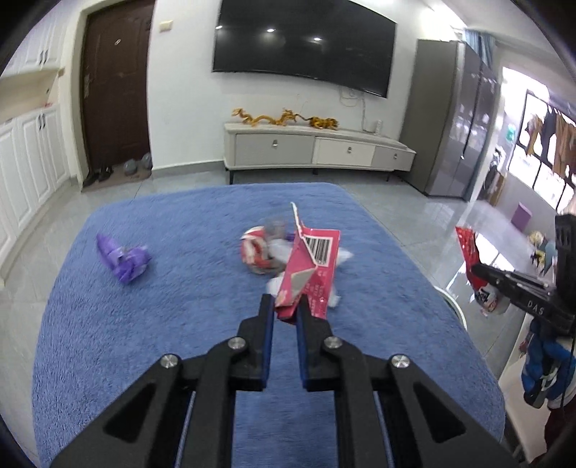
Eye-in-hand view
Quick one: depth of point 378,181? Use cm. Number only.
192.8

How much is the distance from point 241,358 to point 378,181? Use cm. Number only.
216.4

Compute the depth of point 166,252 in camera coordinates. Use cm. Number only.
28.5

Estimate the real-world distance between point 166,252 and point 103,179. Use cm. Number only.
206.9

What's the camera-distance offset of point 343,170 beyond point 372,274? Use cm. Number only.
168.9

